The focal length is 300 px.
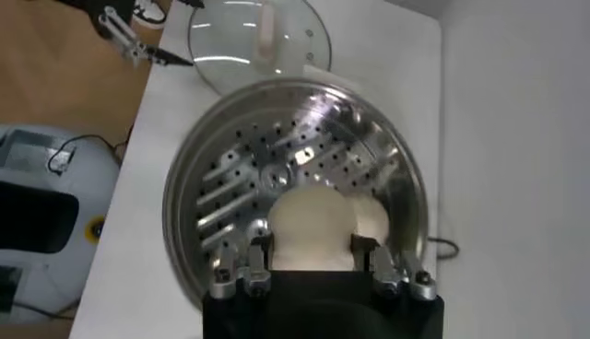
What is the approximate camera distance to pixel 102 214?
0.904m

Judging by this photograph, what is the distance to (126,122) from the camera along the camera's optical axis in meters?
1.158

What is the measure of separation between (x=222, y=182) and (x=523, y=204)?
43.4 cm

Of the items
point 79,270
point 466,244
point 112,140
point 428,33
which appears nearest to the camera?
point 466,244

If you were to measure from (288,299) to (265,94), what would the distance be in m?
0.264

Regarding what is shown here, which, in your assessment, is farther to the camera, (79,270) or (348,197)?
(79,270)

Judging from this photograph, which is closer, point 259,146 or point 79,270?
point 259,146

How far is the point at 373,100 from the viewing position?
62.6cm

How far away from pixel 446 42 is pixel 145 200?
2.362ft

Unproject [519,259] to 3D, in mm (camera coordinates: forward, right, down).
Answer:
(427, 315, 126)

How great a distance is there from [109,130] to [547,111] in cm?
129.0

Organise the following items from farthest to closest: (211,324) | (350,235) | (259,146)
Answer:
(259,146) > (350,235) > (211,324)

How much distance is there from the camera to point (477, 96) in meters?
0.577

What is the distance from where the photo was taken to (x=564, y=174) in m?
0.398

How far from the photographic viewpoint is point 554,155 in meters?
0.415

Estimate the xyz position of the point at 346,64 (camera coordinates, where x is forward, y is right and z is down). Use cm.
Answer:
(62.9, 9.9, -22.1)

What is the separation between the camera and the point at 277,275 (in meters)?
0.160

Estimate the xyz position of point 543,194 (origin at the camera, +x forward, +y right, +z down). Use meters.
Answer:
(0.419, 0.343, 0.034)

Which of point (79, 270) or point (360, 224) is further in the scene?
point (79, 270)

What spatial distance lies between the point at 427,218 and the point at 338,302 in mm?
253

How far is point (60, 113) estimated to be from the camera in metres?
1.112

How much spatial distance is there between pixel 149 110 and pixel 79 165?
1.942ft

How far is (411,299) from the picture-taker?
145 mm
